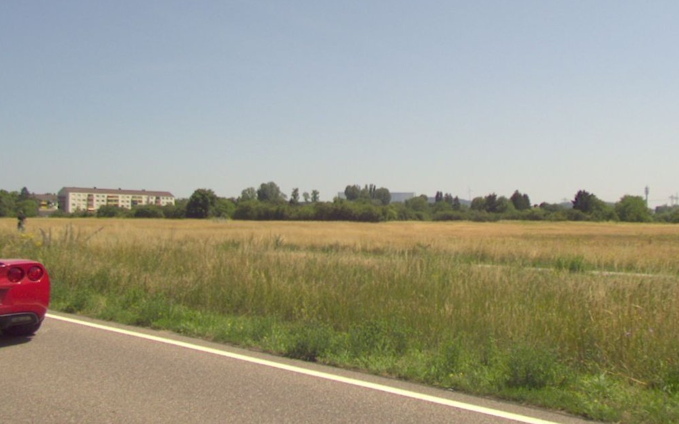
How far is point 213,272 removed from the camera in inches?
437

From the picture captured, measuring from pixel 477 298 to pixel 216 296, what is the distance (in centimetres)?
377

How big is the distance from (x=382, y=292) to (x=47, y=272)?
13.7ft

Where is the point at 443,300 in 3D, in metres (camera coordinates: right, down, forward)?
(1.31, 1.07, 8.45)

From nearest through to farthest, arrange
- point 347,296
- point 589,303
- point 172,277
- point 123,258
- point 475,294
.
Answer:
1. point 589,303
2. point 347,296
3. point 475,294
4. point 172,277
5. point 123,258

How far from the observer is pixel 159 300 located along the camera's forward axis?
1047 centimetres

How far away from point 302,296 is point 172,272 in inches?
140

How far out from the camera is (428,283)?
10.3 meters

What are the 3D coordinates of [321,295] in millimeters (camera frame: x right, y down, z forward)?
(-219, 1028, 8528)

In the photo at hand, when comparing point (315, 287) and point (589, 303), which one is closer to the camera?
point (589, 303)

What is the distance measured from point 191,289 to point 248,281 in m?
1.10

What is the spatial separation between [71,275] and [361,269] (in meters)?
5.63

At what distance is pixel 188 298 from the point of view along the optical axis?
413 inches

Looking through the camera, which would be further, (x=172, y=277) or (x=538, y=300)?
(x=172, y=277)

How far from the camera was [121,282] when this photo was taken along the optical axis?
44.8 ft

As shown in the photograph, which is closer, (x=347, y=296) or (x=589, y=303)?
(x=589, y=303)

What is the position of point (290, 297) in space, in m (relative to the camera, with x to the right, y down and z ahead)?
(-0.66, 1.12, 9.09)

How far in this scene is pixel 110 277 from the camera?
1203 cm

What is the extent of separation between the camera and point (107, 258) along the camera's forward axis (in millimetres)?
14167

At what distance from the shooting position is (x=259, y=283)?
9.58 m

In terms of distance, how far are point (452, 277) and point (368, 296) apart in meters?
2.24

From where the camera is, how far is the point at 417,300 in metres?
9.03

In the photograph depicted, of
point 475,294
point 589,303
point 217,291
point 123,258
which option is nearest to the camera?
point 589,303
